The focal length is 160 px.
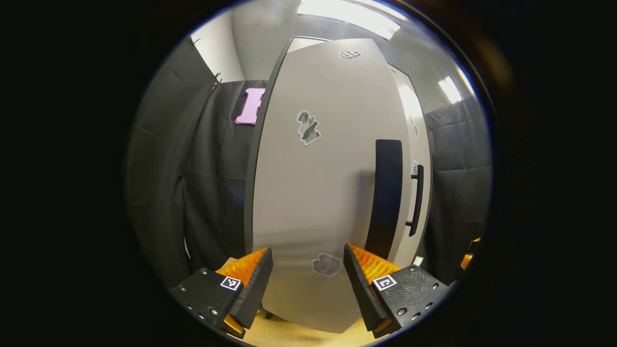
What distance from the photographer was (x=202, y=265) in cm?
78.8

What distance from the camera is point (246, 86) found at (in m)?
0.95
